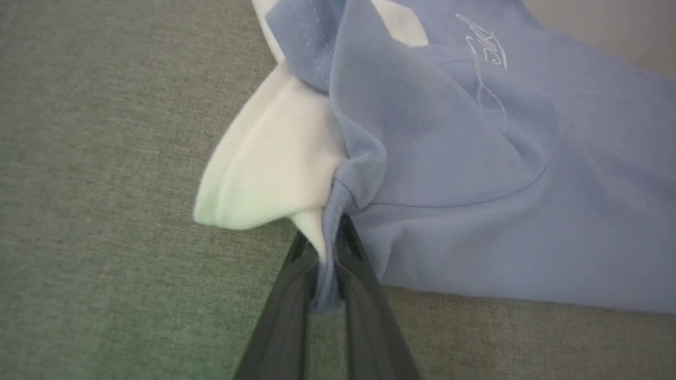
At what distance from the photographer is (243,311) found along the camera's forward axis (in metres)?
0.093

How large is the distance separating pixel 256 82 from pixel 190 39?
45mm

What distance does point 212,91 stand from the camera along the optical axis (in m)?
0.127

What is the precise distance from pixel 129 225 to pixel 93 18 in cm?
12.5

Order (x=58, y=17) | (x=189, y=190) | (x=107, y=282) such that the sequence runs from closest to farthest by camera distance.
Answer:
(x=107, y=282) < (x=189, y=190) < (x=58, y=17)

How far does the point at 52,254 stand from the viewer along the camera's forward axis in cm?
8.4

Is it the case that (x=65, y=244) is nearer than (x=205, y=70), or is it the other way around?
(x=65, y=244)

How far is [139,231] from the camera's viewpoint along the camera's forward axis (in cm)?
9.3

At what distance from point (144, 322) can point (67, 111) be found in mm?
97

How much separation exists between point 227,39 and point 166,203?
97mm

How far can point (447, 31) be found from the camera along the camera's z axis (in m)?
0.187

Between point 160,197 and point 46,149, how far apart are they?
5.1 centimetres

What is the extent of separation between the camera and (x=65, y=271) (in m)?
0.083

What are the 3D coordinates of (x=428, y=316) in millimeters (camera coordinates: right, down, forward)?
(38, 55, 105)

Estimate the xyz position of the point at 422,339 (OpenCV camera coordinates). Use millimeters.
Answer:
(35, 64, 104)

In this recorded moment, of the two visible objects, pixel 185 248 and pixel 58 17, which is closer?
pixel 185 248

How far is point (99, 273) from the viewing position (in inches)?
3.37

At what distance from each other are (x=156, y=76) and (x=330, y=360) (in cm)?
14.8

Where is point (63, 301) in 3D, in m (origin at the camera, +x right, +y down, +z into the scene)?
(-0.091, 0.039, 0.081)

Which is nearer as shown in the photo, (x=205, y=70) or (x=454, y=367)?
(x=454, y=367)

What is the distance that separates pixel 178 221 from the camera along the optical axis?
0.325 ft

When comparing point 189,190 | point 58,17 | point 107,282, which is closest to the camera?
point 107,282

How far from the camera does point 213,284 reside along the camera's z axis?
0.307ft
